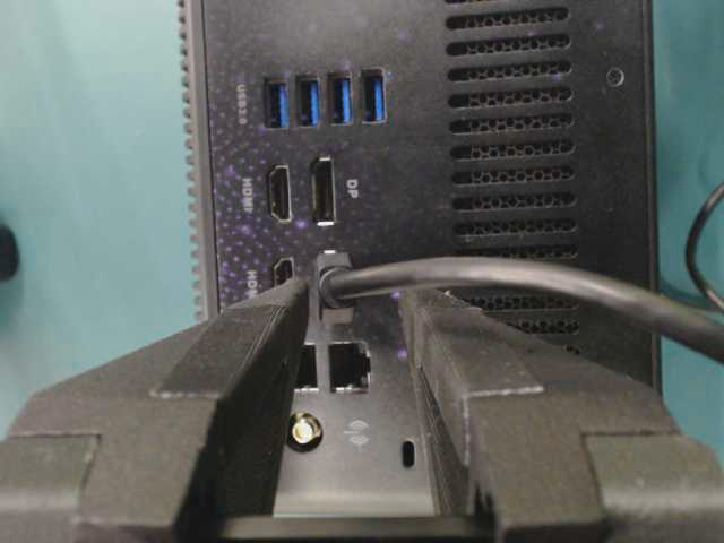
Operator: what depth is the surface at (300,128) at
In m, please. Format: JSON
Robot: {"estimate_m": 0.183}
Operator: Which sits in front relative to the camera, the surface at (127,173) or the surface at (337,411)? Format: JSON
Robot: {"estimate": "surface at (337,411)"}
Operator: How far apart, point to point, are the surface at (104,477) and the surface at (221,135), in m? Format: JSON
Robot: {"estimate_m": 0.126}
